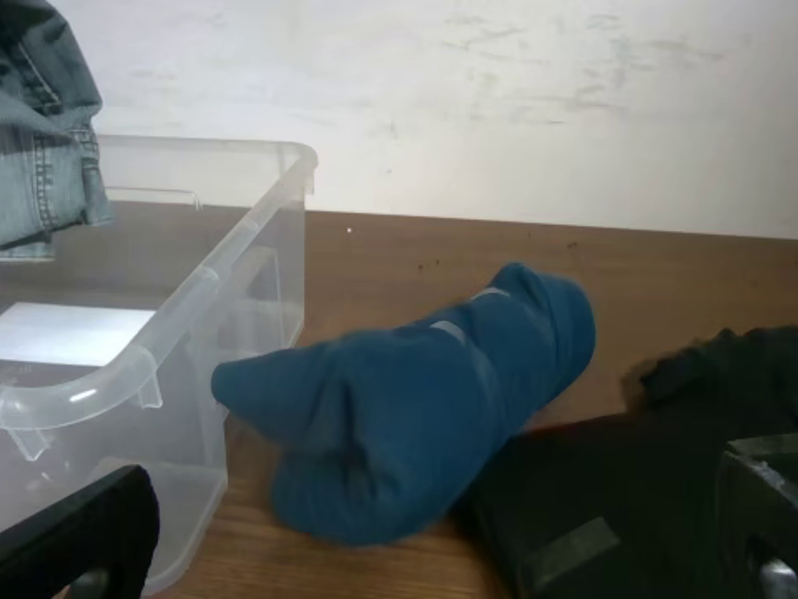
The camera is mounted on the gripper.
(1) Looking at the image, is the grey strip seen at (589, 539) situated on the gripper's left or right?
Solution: right
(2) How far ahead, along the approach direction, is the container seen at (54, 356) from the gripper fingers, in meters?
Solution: 0.258 meters
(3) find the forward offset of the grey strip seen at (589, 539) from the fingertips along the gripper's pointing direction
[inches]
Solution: 3.3 inches
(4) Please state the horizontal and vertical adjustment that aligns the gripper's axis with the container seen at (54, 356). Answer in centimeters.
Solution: left 25.9 centimeters and down 12.7 centimeters
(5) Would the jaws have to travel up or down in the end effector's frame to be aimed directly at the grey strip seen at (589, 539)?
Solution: down
